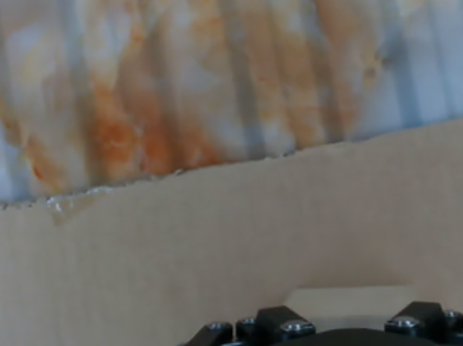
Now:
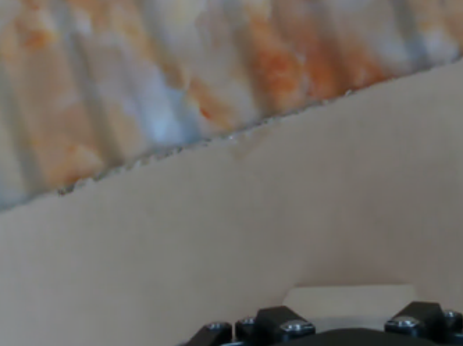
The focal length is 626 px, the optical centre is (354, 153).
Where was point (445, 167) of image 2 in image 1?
[262, 258]
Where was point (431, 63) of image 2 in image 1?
[267, 152]
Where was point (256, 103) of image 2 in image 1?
[88, 170]
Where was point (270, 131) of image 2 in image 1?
[96, 199]
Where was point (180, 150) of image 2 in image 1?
[5, 207]
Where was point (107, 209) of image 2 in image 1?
out of view
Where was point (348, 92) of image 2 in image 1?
[178, 171]
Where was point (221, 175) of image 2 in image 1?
[42, 237]
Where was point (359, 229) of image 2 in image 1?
[168, 309]
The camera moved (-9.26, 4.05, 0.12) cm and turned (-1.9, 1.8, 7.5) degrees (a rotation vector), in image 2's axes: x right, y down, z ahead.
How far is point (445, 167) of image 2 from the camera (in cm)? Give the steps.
Match in image 1: (262, 258)
Lens distortion: small
Without the rotation = (262, 258) rotated by (1.9, -1.8, -7.5) degrees = (256, 250)
Disparity in x = 256 - 445 = -189 px
Pixels from centre = 256 - 354 = -98 px
Depth = (focal length × move right - pixels from centre × move ahead) / disparity = (626 × (-9.26) - (-98) × 0.12) / (-189) = (-5796.76 - (-11.76)) / (-189) = -5785 / (-189) = 30.6 cm
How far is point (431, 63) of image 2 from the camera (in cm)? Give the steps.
Match in image 1: (267, 152)
Lens distortion: small
Without the rotation = (267, 152) rotated by (1.9, -1.8, -7.5) degrees = (246, 144)
Disparity in x = 246 - 431 = -185 px
Pixels from centre = 246 - 354 = -108 px
Depth = (focal length × move right - pixels from centre × move ahead) / disparity = (626 × (-9.26) - (-108) × 0.12) / (-185) = (-5796.76 - (-12.96)) / (-185) = -5783.8 / (-185) = 31.3 cm
